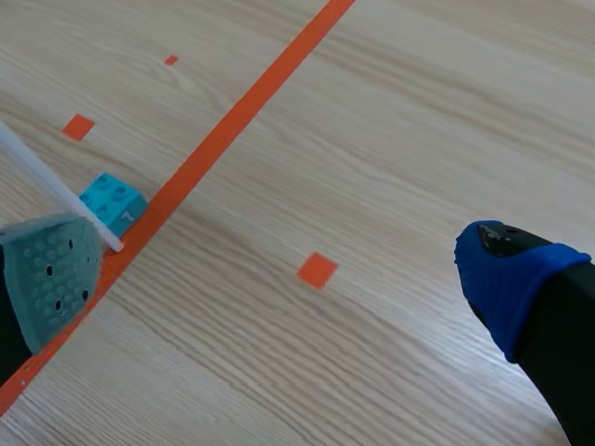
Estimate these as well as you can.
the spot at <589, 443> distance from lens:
7.2cm
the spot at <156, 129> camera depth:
33.4cm
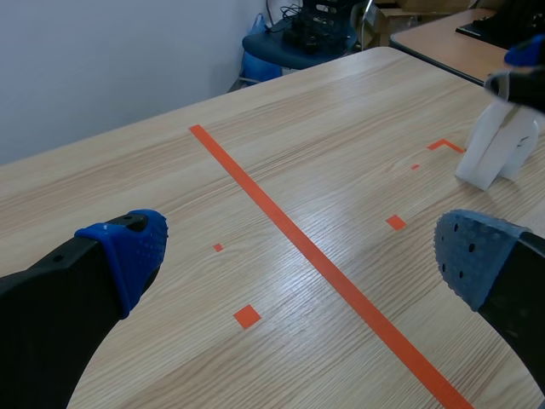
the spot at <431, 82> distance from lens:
67.1cm
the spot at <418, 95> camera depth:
63.4cm
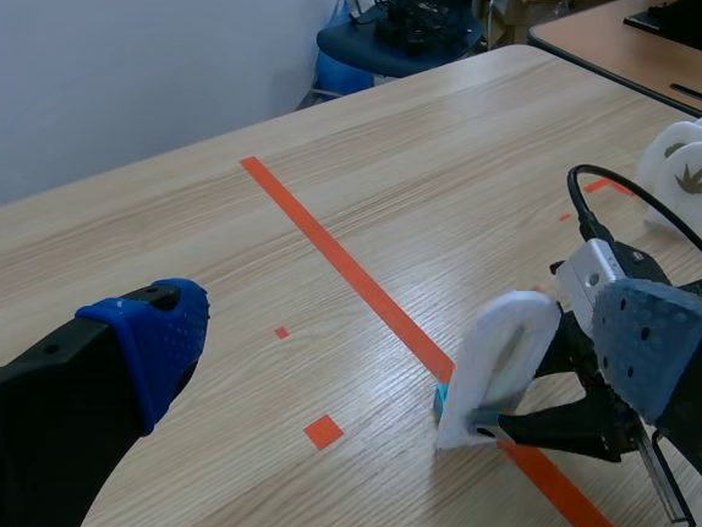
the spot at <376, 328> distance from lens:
38.5cm
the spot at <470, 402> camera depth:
27.2cm
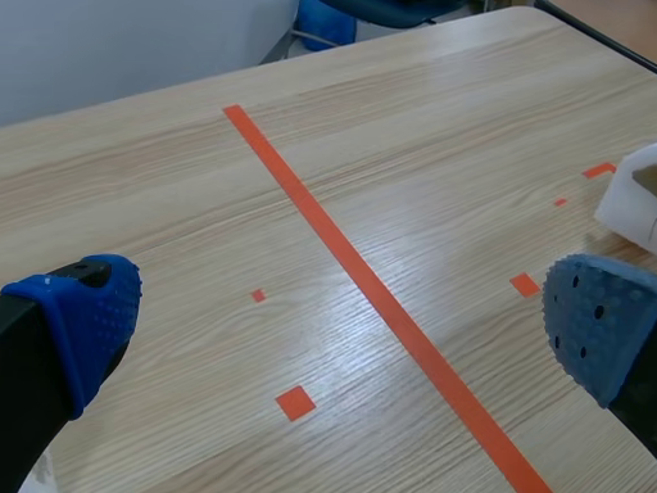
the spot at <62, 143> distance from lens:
47.6cm
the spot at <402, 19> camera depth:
141.6cm
